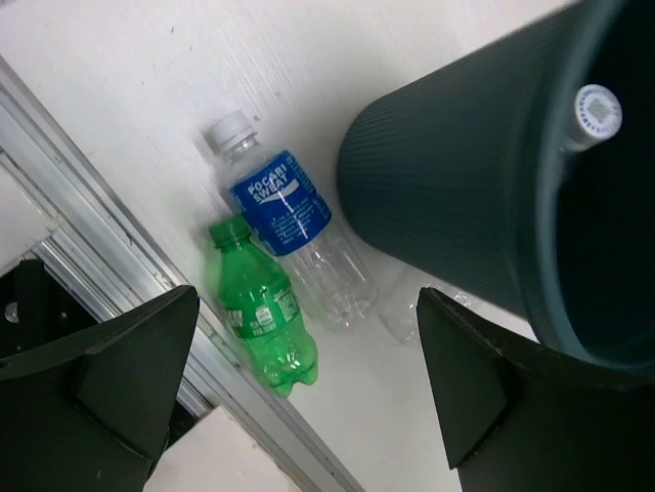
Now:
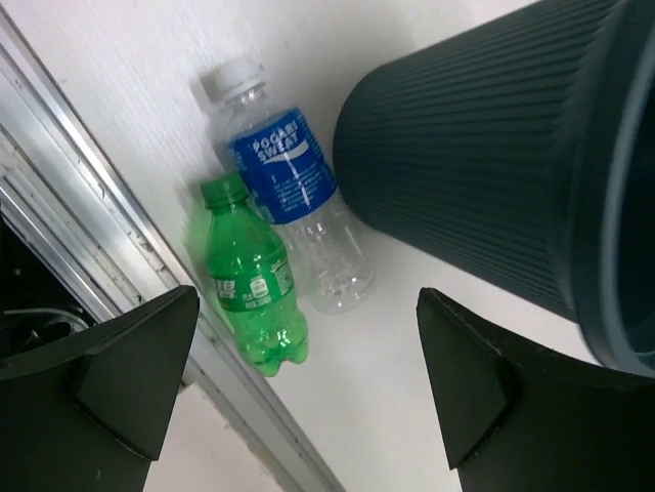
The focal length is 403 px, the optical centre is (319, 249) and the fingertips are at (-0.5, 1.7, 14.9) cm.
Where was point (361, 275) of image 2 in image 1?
[364, 295]
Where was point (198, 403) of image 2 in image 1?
[226, 424]
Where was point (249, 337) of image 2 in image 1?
[262, 362]
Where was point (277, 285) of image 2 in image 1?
[281, 312]
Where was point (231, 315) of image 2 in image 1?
[243, 342]
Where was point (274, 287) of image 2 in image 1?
[278, 314]
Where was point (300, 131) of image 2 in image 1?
[289, 172]
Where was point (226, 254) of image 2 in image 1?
[235, 287]
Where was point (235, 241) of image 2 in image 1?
[245, 274]
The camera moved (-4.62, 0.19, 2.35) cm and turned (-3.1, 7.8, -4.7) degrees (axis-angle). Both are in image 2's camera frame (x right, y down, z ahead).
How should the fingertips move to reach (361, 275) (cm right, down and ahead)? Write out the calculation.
Match in image 1: (364, 295)
Lens distortion: small
With the camera's turn undone = (364, 295) rotated by (3.1, -7.8, 4.7) degrees = (306, 274)
Shift in x = 306 - 361 = -55 px
Pixels from centre = 306 - 319 = -13 px
Depth = (focal length · move right - pixels from centre · move ahead) / shift = (403 · (-4.62) - (-13) · 2.35) / (-55) = (-1861.86 - (-30.55)) / (-55) = -1831.31 / (-55) = 33.3 cm
Right of the camera = (x - centre x) · depth / focal length = (361 - 319) · 33.3 / 403 = 3.5 cm
Down from the camera = (y - centre y) · depth / focal length = (275 - 249) · 33.3 / 403 = 2.1 cm
From the fingertips = (right, down, depth) - fingertips = (3.5, 2.1, 33.3) - (-0.5, 1.7, 14.9) = (4.0, 0.4, 18.4) cm
Between the fingers? no
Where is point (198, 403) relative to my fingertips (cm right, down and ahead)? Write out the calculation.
Match in image 1: (226, 424)
Lens distortion: small
With the camera's turn undone = (226, 424) rotated by (3.1, -7.8, 4.7) degrees = (155, 395)
Shift in x = 155 - 198 = -43 px
Pixels from centre = 155 - 319 = -164 px
Depth = (focal length · move right - pixels from centre · move ahead) / shift = (403 · (-4.62) - (-164) · 2.35) / (-43) = (-1861.86 - (-385.4)) / (-43) = -1476.46 / (-43) = 34.3 cm
Right of the camera ≈ -10.5 cm
Down from the camera ≈ 13.2 cm
From the fingertips = (right, down, depth) - fingertips = (-10.5, 13.2, 34.3) - (-0.5, 1.7, 14.9) = (-10.0, 11.5, 19.4) cm
Between the fingers? no
